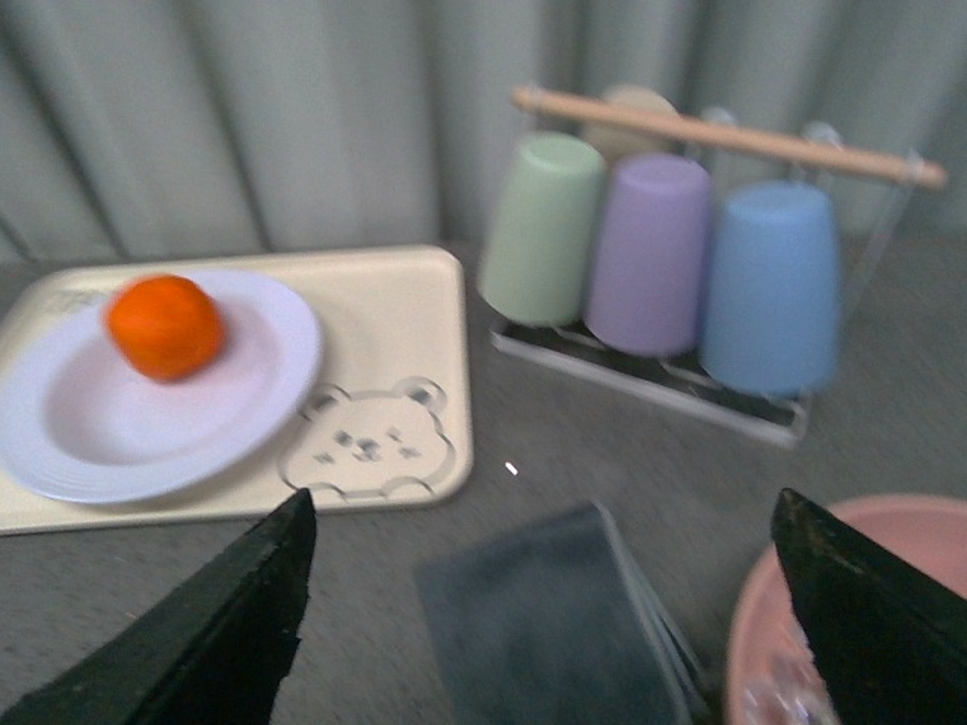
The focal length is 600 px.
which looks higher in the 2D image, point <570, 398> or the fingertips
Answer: point <570, 398>
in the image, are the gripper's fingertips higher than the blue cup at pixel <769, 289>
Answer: no
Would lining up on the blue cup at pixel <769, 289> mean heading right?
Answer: yes
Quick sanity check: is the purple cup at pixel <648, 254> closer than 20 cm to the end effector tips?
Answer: no
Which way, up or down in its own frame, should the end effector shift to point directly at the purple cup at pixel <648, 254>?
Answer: down
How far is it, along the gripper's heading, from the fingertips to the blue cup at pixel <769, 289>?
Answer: about 23.1 cm
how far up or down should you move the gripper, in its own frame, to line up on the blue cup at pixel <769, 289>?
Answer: 5.6 cm down
